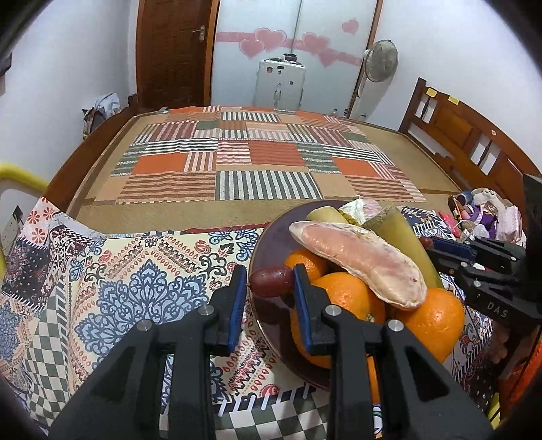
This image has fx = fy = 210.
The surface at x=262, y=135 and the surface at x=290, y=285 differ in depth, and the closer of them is the surface at x=290, y=285.
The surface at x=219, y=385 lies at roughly 10.7 centimeters from the camera.
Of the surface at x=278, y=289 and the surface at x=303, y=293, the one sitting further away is the surface at x=278, y=289.
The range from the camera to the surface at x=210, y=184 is 53.8 centimeters.
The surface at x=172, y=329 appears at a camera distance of 6.5 centimeters.
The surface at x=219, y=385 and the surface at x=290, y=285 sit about 9.2 centimeters from each other.
